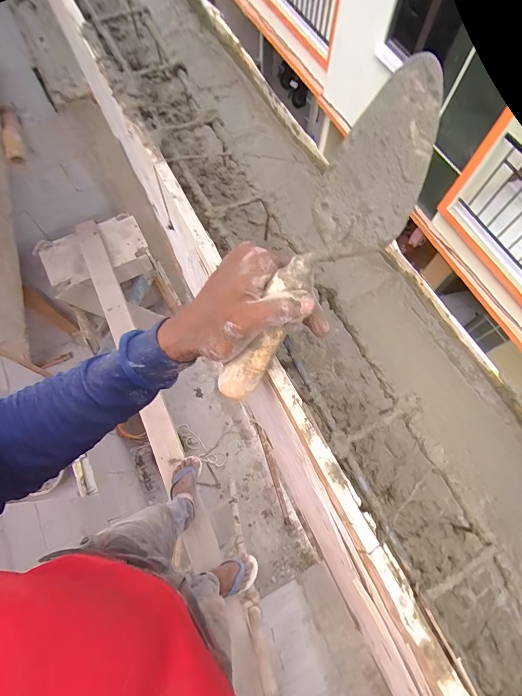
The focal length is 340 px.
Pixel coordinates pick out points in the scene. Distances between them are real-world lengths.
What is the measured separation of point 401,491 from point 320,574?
231.8cm

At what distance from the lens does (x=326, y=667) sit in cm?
125.1

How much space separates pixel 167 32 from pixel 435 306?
634 millimetres

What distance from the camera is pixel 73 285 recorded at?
1.879 m

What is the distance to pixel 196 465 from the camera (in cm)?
135.9

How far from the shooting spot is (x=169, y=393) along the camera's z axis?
9.359 feet

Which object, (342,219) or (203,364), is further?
(203,364)

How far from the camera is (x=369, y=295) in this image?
451mm

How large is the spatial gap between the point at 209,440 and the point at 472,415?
7.975 ft

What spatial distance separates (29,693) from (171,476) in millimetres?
1256

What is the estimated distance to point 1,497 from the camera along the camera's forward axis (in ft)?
1.082

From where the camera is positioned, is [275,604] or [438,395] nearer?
[438,395]

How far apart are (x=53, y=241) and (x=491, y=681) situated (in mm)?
2268

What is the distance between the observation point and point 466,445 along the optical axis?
386mm

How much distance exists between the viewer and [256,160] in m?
0.458

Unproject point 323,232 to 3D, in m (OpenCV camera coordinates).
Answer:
(0.053, -0.097, 0.285)

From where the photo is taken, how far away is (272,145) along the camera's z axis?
0.589 metres

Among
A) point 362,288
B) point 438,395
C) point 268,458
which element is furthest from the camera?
point 268,458

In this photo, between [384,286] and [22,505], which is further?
[22,505]

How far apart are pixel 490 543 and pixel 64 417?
377 millimetres

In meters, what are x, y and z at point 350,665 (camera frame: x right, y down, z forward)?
(0.312, 1.108, 1.182)

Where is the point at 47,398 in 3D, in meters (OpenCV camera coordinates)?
(-0.201, 0.047, 0.317)

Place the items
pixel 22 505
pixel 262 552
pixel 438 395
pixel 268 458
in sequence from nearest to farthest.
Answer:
pixel 438 395, pixel 22 505, pixel 268 458, pixel 262 552
